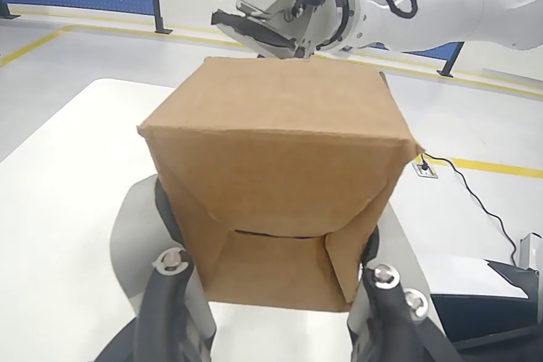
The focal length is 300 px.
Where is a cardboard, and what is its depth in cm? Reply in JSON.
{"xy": [281, 161], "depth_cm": 8.2}
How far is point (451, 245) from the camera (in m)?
1.322
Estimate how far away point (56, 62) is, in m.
2.065
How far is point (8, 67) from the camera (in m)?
1.918
